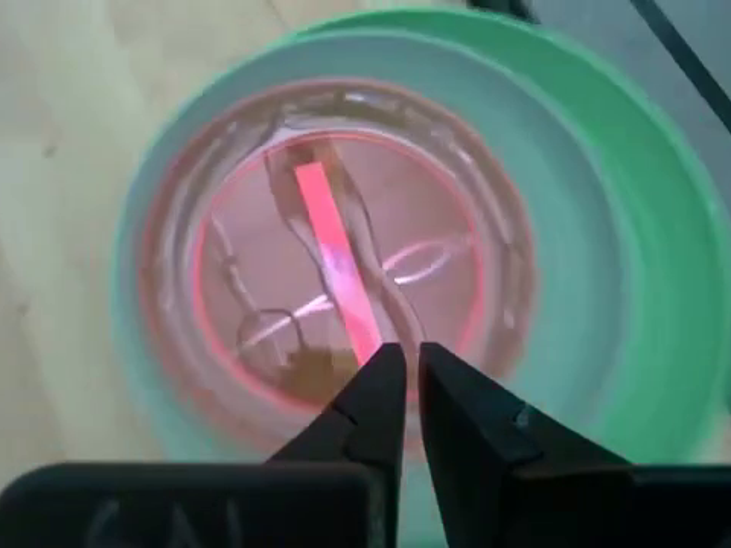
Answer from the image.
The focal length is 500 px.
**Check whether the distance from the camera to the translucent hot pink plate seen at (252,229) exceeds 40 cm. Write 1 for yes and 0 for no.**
0

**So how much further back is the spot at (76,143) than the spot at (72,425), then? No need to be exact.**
4 cm

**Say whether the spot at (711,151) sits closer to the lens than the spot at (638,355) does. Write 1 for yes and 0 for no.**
0

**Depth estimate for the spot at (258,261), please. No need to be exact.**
20 cm

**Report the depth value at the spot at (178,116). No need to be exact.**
19 cm

